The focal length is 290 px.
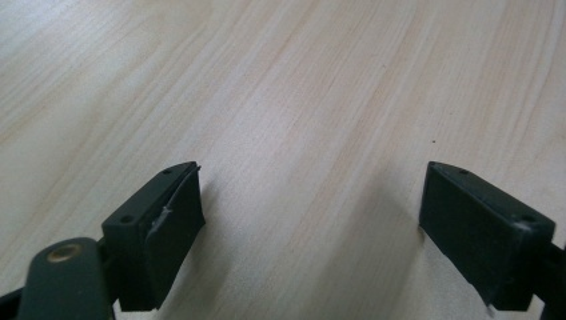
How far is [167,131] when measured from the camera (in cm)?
11.7

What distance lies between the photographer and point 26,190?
10.5 centimetres

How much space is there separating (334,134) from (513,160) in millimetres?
73

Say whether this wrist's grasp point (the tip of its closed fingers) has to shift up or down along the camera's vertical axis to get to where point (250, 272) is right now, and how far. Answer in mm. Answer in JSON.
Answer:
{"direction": "down", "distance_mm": 31}

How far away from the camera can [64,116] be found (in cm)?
11.8

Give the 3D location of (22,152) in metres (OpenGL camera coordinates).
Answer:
(-0.101, 0.003, -0.111)

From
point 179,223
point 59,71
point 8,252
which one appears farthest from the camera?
point 59,71

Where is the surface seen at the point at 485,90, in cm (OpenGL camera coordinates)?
(9.0, 3.1, -12.9)

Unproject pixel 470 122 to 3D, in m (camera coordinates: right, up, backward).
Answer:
(0.080, 0.016, -0.122)

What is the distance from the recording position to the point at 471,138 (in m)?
0.120

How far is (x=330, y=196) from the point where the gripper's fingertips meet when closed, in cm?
1.1

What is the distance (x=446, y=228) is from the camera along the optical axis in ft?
0.265

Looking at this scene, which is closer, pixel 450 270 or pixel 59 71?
pixel 450 270

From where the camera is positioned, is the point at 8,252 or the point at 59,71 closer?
the point at 8,252

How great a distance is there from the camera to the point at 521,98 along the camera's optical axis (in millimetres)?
127

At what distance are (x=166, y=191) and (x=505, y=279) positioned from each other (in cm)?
8.1

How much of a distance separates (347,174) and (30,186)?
0.389 feet

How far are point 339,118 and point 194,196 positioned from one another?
68 mm

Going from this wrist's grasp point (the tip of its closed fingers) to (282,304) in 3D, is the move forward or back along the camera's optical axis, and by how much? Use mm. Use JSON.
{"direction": "back", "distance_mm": 19}

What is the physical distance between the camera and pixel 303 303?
9.5 cm

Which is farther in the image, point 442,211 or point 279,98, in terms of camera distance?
point 279,98

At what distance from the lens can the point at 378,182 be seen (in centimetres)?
11.1

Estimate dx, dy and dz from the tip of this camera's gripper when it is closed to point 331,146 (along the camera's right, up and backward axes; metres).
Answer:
(0.010, 0.013, -0.003)

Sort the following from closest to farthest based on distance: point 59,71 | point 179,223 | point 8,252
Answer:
point 179,223 → point 8,252 → point 59,71

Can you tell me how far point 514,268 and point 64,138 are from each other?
0.490 ft

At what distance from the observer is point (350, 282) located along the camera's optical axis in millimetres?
98

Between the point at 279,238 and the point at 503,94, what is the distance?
4.63 inches
